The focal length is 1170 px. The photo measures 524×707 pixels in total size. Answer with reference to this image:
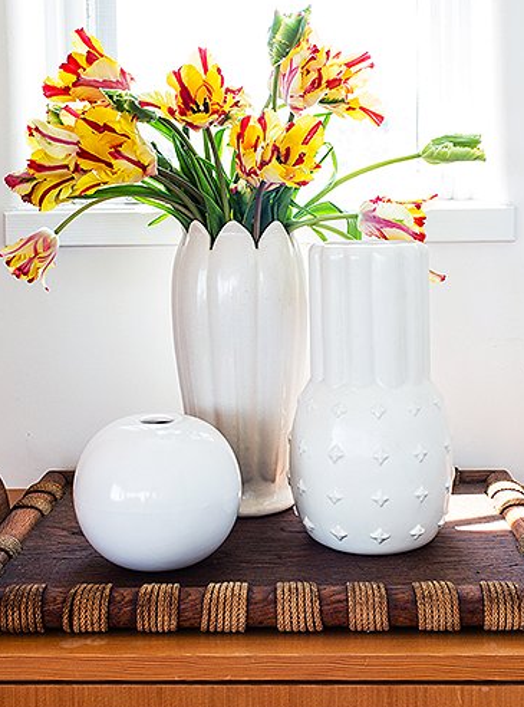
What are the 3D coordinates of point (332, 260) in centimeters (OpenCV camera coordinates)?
(7, -9, 116)

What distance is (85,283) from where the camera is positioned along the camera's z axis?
152cm

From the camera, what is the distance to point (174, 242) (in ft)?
4.92

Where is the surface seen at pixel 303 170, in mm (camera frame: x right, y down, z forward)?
(41, -182, 1165)

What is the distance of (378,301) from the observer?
1149 millimetres

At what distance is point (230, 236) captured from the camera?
1259 millimetres

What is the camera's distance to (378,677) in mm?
986

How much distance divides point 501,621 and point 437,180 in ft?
2.43

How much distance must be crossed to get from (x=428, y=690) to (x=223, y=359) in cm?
43

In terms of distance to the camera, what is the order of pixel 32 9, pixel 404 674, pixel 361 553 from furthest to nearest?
pixel 32 9
pixel 361 553
pixel 404 674

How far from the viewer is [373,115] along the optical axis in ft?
4.18

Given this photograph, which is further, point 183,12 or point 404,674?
point 183,12

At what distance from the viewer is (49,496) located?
1363mm

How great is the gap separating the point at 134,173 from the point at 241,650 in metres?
0.49

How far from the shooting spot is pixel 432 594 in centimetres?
103

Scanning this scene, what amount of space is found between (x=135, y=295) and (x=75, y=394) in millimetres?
154

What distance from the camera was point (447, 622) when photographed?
3.34 ft

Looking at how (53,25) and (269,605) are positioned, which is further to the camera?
(53,25)

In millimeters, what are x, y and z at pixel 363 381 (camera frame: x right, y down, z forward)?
(101, 28, 1163)

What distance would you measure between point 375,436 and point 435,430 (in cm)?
7

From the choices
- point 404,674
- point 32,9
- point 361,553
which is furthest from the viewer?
point 32,9

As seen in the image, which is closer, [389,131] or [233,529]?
[233,529]

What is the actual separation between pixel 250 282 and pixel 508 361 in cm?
44
